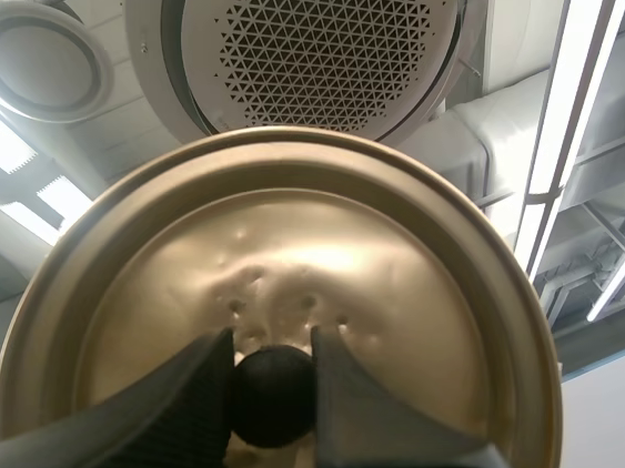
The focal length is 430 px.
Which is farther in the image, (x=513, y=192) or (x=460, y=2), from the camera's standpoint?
(x=513, y=192)

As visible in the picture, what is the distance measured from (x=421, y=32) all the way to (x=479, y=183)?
1175 millimetres

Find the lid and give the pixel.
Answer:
[429,312]

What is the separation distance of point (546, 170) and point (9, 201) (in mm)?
2284

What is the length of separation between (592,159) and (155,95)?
2.387 meters

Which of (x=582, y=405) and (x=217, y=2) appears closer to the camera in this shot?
(x=582, y=405)

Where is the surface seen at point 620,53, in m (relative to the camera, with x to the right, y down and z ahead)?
(1.658, -0.973, 2.277)

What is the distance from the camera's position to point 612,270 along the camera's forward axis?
4.296 m

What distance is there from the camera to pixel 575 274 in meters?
4.363

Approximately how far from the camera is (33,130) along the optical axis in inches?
56.11

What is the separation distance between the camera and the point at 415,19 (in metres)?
1.291

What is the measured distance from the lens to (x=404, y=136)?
165.8cm

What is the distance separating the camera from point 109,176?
266.9 centimetres

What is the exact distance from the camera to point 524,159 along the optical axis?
2.253 meters

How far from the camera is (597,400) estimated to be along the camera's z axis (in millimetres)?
499

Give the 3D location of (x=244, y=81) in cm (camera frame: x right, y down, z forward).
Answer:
(-19.4, -44.0, 125.9)

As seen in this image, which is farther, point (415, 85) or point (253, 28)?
point (415, 85)

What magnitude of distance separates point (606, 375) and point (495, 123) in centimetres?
195.9
